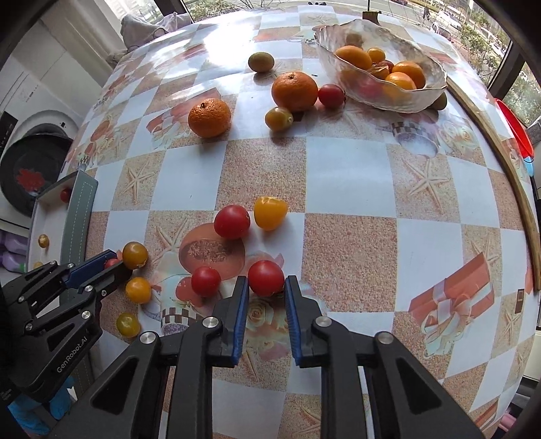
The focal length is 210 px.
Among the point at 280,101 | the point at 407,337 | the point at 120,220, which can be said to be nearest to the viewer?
the point at 407,337

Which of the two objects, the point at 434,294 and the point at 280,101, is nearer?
the point at 434,294

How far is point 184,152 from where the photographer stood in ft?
0.561

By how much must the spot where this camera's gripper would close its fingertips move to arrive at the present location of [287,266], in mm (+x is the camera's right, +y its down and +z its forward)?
(13, -13, 3)

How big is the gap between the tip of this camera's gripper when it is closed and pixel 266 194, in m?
0.064

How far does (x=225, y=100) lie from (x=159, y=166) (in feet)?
0.305

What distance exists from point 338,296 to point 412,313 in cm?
5.8

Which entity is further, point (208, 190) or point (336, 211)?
point (208, 190)

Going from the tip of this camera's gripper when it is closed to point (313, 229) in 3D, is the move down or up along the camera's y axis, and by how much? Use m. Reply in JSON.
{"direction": "up", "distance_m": 0.037}

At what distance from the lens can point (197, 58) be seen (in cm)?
21.6

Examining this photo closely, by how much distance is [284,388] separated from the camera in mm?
113

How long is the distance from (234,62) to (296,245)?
0.236m

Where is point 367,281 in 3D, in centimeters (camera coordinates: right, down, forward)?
(6.6, 3.3, 12.0)

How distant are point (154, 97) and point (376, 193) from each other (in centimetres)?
29.0

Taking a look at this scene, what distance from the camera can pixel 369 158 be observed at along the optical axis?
13.7 centimetres

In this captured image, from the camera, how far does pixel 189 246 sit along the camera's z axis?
0.488 feet

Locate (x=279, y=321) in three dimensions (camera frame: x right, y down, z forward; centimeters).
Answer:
(0.9, 5.9, 12.5)

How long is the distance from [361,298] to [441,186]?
112 millimetres

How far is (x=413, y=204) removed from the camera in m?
0.123

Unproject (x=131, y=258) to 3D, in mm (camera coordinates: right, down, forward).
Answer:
(-105, 21, 137)

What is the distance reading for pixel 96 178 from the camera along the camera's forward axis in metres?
0.199

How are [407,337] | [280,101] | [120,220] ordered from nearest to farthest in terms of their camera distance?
[407,337]
[280,101]
[120,220]

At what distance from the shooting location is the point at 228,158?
0.523ft

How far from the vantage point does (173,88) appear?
0.672 ft

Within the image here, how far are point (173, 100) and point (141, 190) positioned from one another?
12.1 cm

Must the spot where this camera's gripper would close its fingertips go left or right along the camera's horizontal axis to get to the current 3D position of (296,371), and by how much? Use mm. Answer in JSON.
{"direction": "right", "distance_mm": 20}

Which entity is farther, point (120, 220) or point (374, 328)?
point (120, 220)
